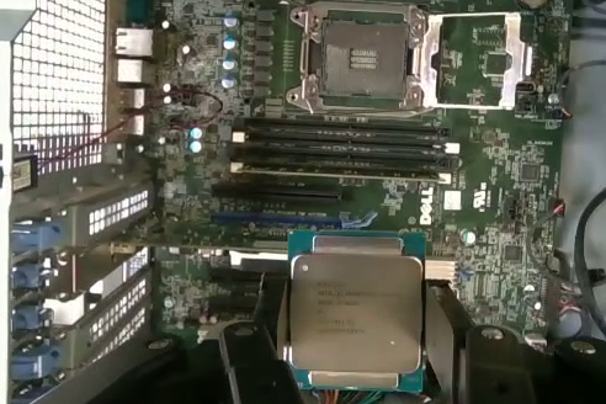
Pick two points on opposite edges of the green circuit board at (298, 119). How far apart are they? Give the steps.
Physical size ≈ 28.5 cm
Opposite edges: (156, 111), (560, 135)
Size in the image = √((560 - 156)² + (135 - 111)²) = 405 px
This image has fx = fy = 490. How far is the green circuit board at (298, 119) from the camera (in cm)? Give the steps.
Depth = focal length × physical size / size in the image = 490 × 28.5 / 405 = 34.5 cm
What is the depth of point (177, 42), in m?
0.337
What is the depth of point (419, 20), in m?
0.332
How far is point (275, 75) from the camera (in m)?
0.339
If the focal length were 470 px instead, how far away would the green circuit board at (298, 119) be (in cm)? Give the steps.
Depth = focal length × physical size / size in the image = 470 × 28.5 / 405 = 33.1 cm
